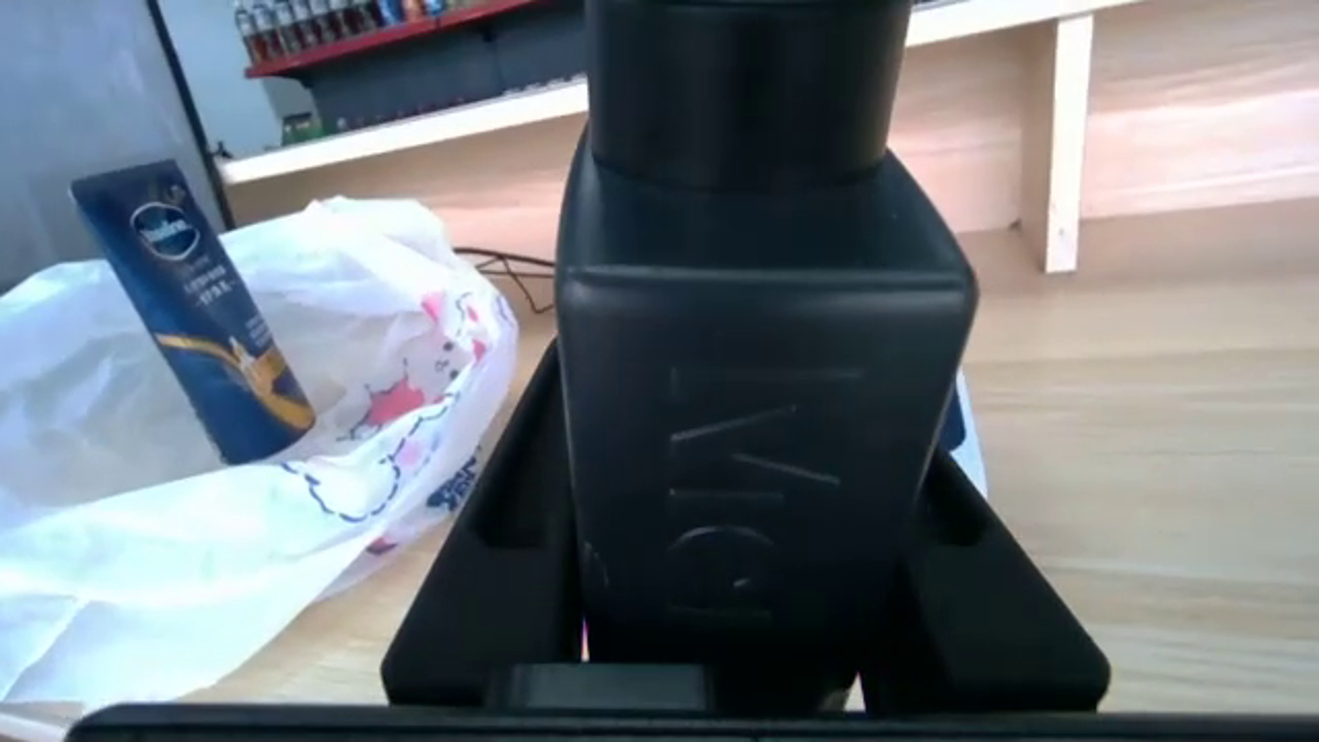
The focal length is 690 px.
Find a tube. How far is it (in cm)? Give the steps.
Pixel: (196, 310)
Endpoints: (150, 332), (241, 280)
Size in pixels = √((241 - 150)² + (332 - 280)²) = 105 px
True size ≈ 5.9 cm
Depth = focal length × true size / size in pixels = 690 × 5.9 / 105 = 38.8 cm
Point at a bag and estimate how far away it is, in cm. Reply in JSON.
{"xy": [310, 475], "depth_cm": 30.5}
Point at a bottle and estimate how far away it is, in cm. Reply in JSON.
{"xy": [763, 413], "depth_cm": 6.2}
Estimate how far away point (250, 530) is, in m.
0.299
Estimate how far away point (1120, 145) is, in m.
0.468
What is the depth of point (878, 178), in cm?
7.0
